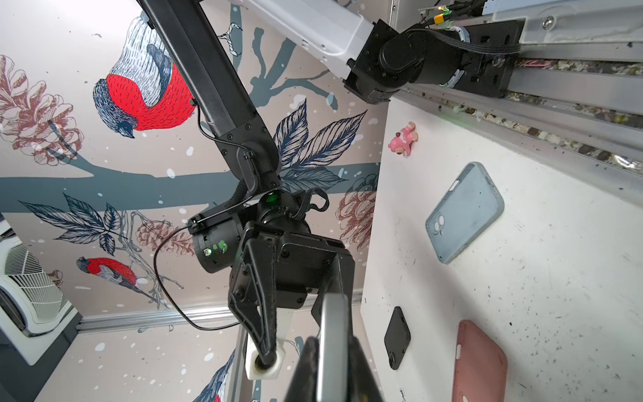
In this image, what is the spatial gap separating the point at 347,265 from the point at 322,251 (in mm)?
26

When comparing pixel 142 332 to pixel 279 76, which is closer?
pixel 279 76

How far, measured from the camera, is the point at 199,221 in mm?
294

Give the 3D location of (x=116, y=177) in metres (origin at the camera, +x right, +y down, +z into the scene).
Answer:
(-0.500, -0.053, 0.645)

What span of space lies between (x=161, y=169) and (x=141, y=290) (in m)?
0.415

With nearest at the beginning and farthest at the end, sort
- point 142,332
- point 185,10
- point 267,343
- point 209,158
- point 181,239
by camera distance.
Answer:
point 267,343
point 185,10
point 209,158
point 181,239
point 142,332

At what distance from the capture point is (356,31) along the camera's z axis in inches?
11.66

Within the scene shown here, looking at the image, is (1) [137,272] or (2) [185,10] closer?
(2) [185,10]

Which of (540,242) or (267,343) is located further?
(540,242)

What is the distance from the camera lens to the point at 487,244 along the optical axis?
309 mm

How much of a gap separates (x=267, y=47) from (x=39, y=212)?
679 millimetres

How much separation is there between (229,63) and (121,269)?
2.501 ft

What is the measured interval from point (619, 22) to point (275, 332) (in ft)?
1.039

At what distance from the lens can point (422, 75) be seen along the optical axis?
0.325 m

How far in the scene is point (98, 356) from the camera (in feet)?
2.641

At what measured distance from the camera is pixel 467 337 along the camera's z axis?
349 mm

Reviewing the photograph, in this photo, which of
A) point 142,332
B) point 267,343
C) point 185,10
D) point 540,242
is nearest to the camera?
point 267,343

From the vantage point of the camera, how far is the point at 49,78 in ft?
1.788

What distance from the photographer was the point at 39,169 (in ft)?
2.012

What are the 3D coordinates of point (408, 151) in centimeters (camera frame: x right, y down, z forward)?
(17.3, -9.2, 49.8)

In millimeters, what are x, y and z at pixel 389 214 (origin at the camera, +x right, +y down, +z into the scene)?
(169, 32, 623)

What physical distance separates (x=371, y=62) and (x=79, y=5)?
589 millimetres

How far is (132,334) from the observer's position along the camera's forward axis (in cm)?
86.0
